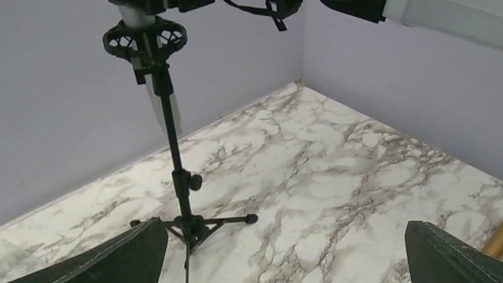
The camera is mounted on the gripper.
- Taking x to grow rightward, would the offset dx = x_centre - x_object for the microphone at (135, 17) be negative or positive?
= positive
- If the photo were rotated a quarter turn clockwise, would the microphone at (135, 17) end up nearer the top or bottom?
= top
